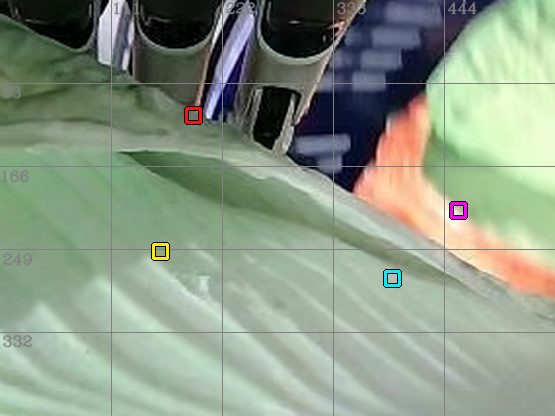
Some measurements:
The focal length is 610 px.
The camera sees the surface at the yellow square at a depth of ten centimetres.
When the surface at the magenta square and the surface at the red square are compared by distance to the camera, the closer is the surface at the red square.
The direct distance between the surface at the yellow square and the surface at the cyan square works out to four centimetres.
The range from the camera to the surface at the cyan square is eleven centimetres.
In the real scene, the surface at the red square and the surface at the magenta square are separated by thirty-two centimetres, point to point.
